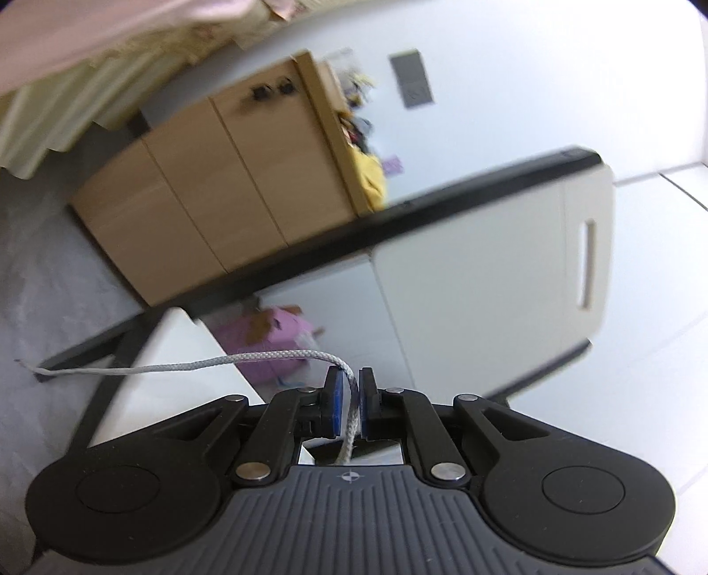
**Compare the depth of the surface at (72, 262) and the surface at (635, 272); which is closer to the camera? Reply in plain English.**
The surface at (72, 262) and the surface at (635, 272) differ in depth, and the closer of them is the surface at (72, 262).

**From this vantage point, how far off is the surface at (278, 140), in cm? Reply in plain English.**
Looking through the camera, the surface at (278, 140) is about 48.5 centimeters away.

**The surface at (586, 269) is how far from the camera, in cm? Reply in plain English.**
From the lens, the surface at (586, 269) is about 38.4 centimeters away.

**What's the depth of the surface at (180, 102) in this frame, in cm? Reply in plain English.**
The depth of the surface at (180, 102) is 74.8 centimeters.

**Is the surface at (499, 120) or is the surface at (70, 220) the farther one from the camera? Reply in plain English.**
Measured from the camera, the farther of the surface at (499, 120) and the surface at (70, 220) is the surface at (499, 120).

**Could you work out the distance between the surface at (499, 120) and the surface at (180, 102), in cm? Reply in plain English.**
Straight-line distance, the surface at (499, 120) to the surface at (180, 102): 98.5 centimeters.

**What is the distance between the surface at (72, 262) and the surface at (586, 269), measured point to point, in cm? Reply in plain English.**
A string stretched from the surface at (72, 262) to the surface at (586, 269) would measure 92.3 centimeters.

